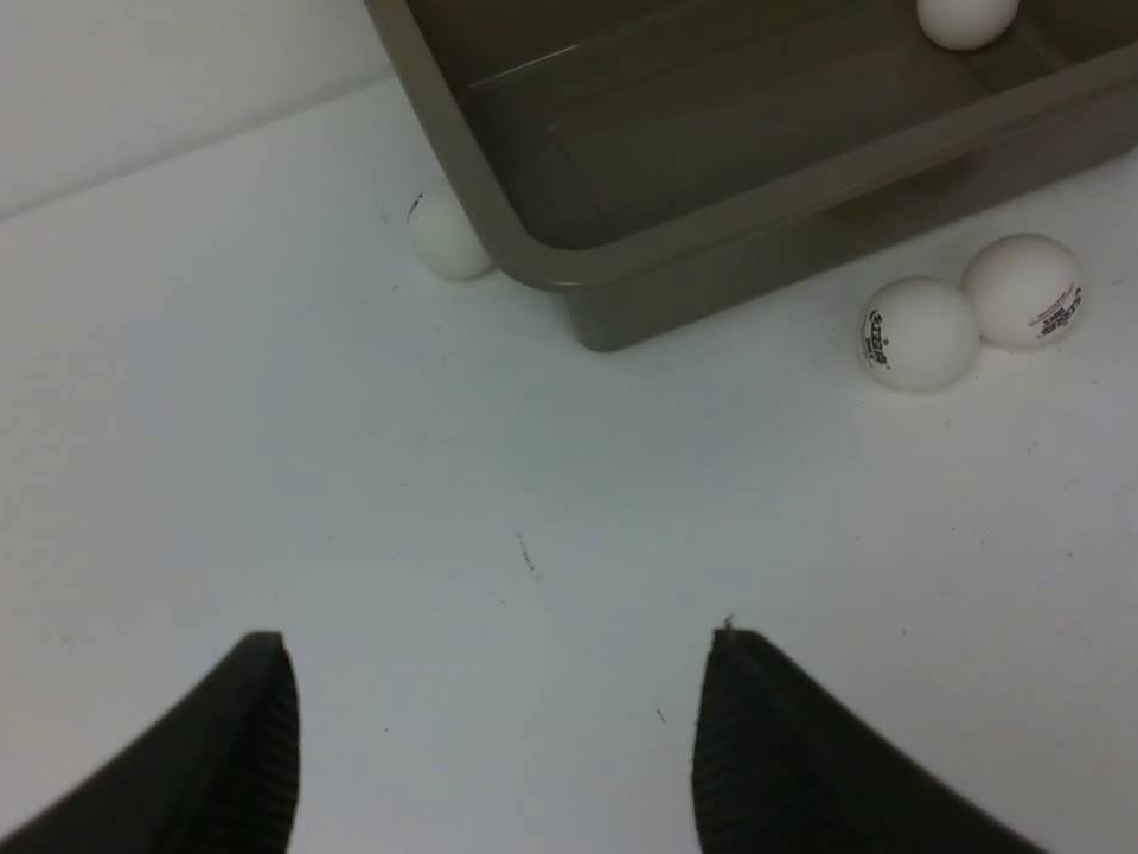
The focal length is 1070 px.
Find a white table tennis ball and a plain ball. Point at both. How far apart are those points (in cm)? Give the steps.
White table tennis ball: pixel (918, 316), depth ≈ 36.9 cm
Plain ball: pixel (1022, 280), depth ≈ 37.3 cm
Offset across the image ≈ 3.9 cm
Depth offset = 37.3 - 36.9 = 0.4 cm
Distance = sqrt(offset across the image^2 + depth offset^2) = sqrt(3.9^2 + 0.4^2) = 3.9 cm
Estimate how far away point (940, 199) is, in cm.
39.6
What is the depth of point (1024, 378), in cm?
39.3
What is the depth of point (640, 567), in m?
0.375
